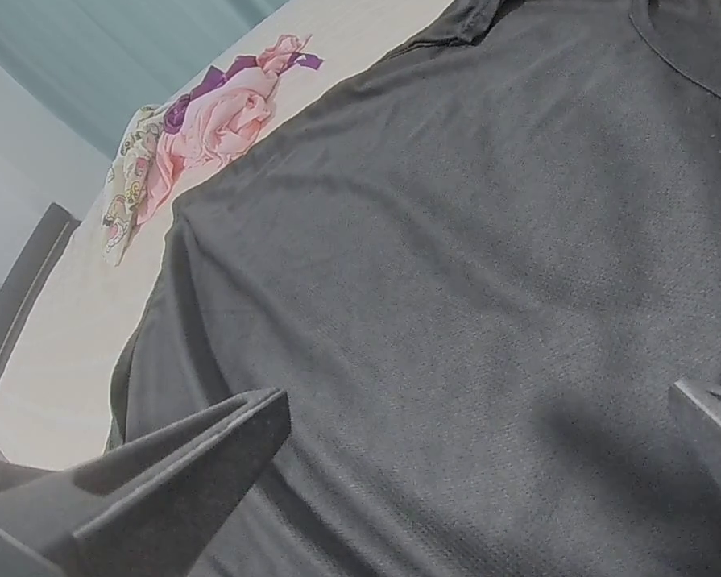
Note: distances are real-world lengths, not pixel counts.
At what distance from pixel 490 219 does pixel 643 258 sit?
3.13 inches

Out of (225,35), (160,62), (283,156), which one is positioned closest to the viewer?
(283,156)

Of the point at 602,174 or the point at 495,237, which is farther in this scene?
the point at 495,237

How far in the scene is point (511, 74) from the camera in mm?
231

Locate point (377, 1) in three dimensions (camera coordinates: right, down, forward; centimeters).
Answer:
(0.7, -41.4, 52.4)

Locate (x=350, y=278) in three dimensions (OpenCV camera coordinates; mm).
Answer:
(-6, -6, 250)

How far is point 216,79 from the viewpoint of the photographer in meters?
0.72

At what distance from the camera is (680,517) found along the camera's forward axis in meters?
0.09

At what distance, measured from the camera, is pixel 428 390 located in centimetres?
17.8

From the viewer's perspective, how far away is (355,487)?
181 millimetres

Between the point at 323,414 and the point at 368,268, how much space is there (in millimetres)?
82

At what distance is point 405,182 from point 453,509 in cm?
18.3

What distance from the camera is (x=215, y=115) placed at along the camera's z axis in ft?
1.71

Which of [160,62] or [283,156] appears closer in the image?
[283,156]

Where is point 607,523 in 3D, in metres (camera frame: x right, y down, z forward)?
(0.067, 0.074, 0.106)

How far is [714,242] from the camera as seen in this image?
0.11m

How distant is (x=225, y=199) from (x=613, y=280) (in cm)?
40.6

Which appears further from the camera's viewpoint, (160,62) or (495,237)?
(160,62)

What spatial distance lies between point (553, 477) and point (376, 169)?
22.3cm

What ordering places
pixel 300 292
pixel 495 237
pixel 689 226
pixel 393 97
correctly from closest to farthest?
pixel 689 226
pixel 495 237
pixel 300 292
pixel 393 97

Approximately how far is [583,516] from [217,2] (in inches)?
80.85

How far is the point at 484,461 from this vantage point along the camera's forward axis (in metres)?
0.15

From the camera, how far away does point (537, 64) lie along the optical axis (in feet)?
0.71
